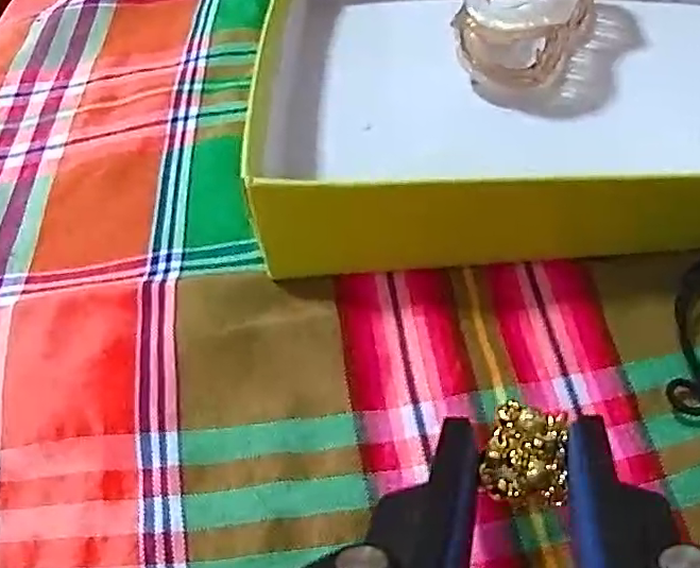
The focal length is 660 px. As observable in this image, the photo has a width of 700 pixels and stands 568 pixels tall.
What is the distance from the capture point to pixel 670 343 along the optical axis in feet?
0.498

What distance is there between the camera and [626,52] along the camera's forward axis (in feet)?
0.726

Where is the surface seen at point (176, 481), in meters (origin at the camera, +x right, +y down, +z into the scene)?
(-0.041, 0.044, 0.142)

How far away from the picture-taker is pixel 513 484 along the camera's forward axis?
127 mm

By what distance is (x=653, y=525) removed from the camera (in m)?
0.080

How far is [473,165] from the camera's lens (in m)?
0.190

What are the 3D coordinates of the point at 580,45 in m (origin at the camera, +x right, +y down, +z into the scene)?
(0.084, -0.091, 0.224)

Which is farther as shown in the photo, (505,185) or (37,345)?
(37,345)

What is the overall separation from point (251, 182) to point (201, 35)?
0.136 m

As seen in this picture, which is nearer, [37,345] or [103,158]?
[37,345]

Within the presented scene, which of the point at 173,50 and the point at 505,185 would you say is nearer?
the point at 505,185

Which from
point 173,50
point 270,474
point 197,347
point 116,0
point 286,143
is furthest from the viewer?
point 116,0

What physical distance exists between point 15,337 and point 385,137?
127mm

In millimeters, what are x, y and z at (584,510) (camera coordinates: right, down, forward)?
(33, 34, 87)

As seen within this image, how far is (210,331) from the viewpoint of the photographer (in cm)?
16.5

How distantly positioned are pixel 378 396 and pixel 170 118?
12.9 centimetres

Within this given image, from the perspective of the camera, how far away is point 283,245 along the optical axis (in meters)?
0.160

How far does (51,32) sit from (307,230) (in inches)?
7.75

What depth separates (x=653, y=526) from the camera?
8.0 cm

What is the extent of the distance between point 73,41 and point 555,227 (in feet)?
0.737

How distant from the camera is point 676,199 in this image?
0.145 metres

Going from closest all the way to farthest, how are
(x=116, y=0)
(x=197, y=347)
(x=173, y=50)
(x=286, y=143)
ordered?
(x=197, y=347) → (x=286, y=143) → (x=173, y=50) → (x=116, y=0)

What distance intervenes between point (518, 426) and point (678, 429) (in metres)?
0.042
